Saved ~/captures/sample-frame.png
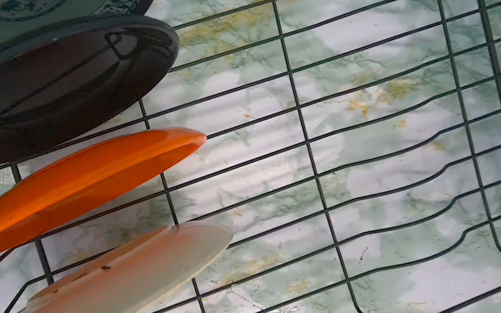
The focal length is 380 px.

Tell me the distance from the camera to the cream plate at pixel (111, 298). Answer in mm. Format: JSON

{"result_mm": 154}

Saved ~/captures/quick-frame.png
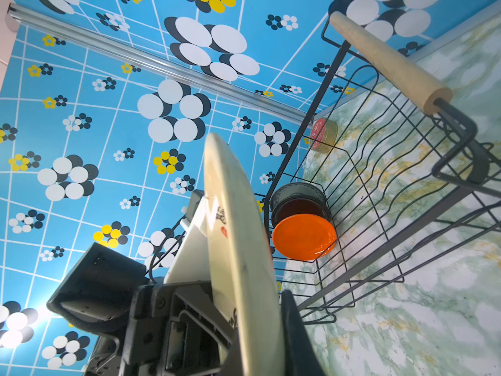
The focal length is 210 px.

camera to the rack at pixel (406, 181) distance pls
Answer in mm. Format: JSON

{"result_mm": 342}

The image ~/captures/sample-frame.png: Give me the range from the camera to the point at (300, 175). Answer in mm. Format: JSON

{"result_mm": 330}

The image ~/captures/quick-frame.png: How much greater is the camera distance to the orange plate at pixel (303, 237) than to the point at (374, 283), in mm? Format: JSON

{"result_mm": 142}

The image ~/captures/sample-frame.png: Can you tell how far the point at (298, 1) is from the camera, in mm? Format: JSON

{"result_mm": 326}

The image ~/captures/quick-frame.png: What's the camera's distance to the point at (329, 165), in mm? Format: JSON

{"result_mm": 595}

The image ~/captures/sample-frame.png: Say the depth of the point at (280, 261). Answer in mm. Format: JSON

{"result_mm": 328}

